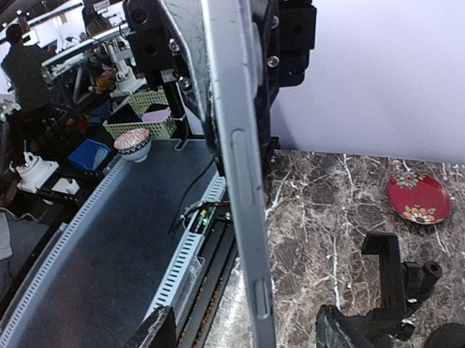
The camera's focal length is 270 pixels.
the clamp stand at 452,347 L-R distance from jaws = right: 32.8 cm
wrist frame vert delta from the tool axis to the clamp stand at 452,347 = down: 26.9 cm
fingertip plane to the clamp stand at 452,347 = 8.3 cm
